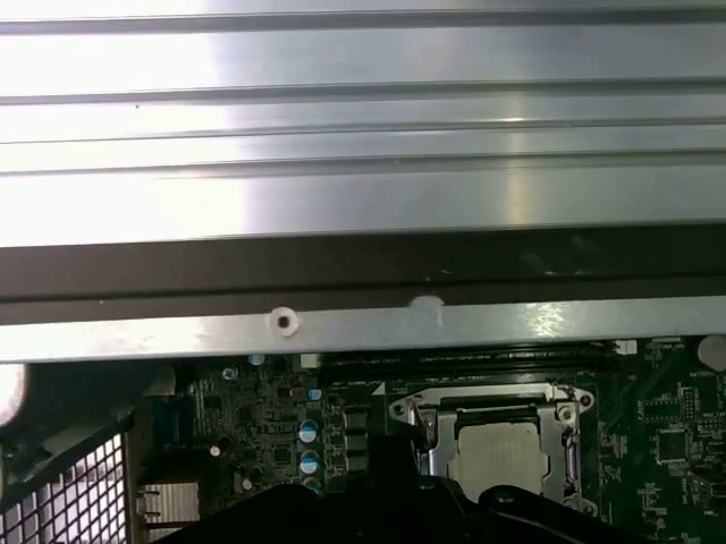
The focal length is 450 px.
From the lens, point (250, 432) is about 22.2 cm away.
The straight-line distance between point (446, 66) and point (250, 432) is 21.9 cm.
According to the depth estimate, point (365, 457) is 21.8 cm from the camera.
